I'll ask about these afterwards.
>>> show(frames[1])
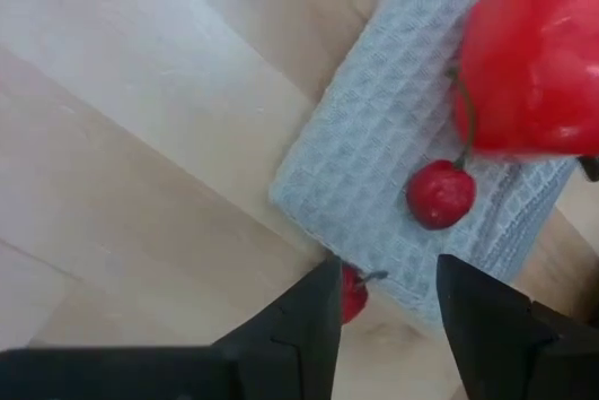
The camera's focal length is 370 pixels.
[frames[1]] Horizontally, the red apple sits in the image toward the right.
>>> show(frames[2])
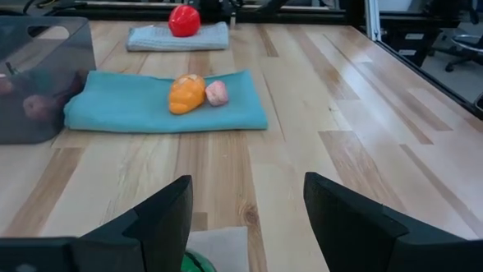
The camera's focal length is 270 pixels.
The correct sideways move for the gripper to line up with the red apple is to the left.
